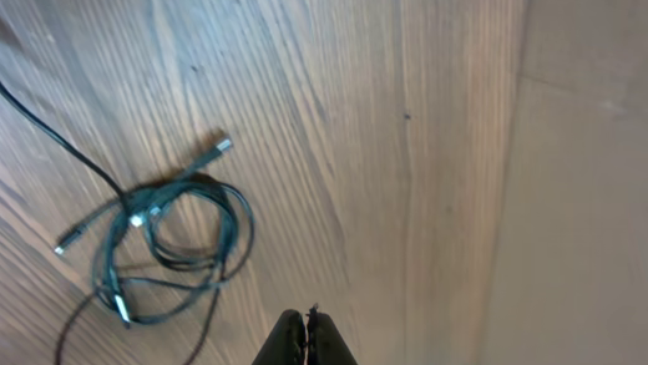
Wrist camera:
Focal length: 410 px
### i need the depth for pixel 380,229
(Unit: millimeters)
Roughly 537 mm from the viewpoint.

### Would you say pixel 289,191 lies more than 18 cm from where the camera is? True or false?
True.

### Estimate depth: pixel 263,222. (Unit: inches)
Around 17.8 in.

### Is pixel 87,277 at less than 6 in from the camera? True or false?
False.

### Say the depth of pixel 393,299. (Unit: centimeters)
Around 62.5 cm.

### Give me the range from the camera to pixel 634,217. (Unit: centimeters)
Maybe 43.2 cm.

